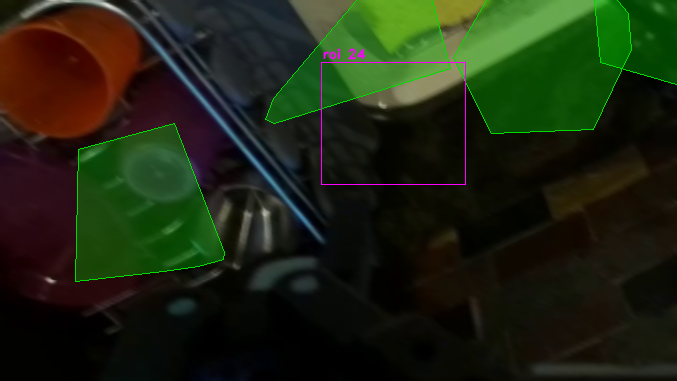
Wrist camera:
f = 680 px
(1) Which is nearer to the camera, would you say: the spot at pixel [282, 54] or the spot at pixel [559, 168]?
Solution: The spot at pixel [282, 54].
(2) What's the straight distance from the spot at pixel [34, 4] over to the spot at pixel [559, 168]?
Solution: About 18.4 in.
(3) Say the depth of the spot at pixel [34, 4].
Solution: About 17.4 in.
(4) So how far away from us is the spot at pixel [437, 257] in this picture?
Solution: About 27.2 in.
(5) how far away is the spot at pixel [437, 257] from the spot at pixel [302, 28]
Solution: About 10.9 in.
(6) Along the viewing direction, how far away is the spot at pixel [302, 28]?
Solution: About 21.6 in.
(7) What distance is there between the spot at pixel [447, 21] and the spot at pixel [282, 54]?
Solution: About 6.6 in.
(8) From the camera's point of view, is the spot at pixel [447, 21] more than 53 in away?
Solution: No.
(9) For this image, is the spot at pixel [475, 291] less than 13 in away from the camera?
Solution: No.
